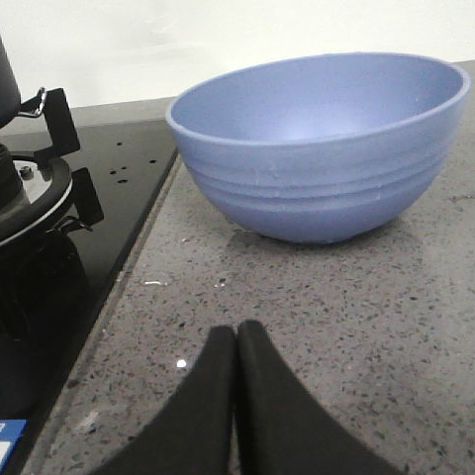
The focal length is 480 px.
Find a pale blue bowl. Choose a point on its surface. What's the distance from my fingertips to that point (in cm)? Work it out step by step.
Where the fingertips would meet: at (242, 358), depth ≈ 11.7 cm
Pale blue bowl: at (311, 148), depth ≈ 18.5 cm
Ahead = object depth − fingertip depth = 18.5 − 11.7 = 6.8 cm
Right of the fingertips ≈ 2.7 cm
Down from the fingertips ≈ -6.2 cm
Total distance = √(ahead² + right² + down²) = √(6.8² + 2.7² + (-6.2)²) = 9.6 cm
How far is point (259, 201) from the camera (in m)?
0.21
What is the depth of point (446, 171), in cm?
30.8
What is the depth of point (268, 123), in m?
0.31
